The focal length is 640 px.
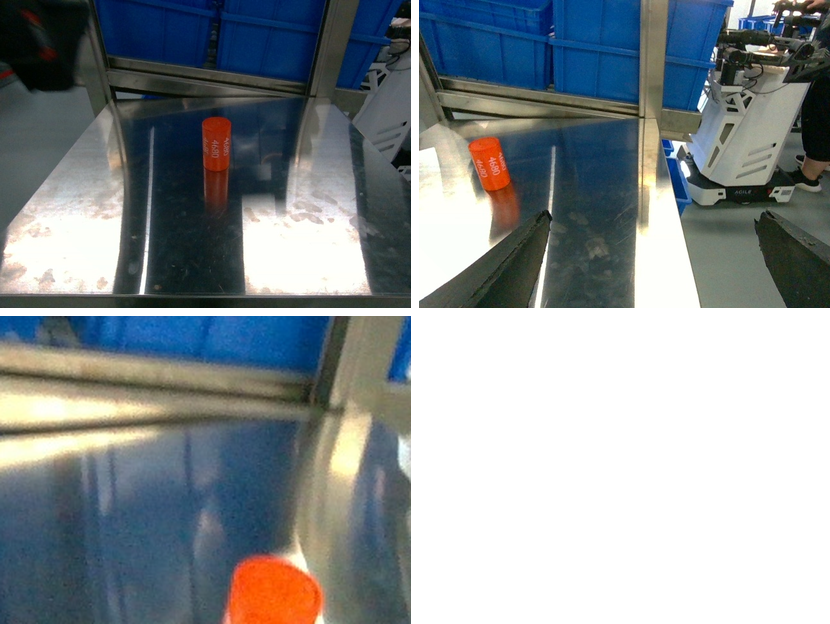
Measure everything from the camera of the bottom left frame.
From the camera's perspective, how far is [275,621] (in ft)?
1.112

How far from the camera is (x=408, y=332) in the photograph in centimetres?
83.6

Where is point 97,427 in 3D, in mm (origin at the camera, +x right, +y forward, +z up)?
(-114, 660, 45)

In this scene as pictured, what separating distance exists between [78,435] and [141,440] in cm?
6.7

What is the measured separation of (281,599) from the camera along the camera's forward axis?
1.155 feet

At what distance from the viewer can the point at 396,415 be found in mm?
877

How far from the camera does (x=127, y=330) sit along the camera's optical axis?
2.249 feet

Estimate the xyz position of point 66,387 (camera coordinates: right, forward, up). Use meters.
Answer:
(-0.143, 0.642, 0.085)

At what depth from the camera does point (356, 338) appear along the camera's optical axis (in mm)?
708

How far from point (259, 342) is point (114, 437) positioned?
223 millimetres

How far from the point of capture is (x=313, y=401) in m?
0.774

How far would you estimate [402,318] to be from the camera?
2.357ft

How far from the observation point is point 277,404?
2.505ft

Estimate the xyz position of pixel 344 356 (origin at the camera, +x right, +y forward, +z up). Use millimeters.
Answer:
(151, 714, 127)
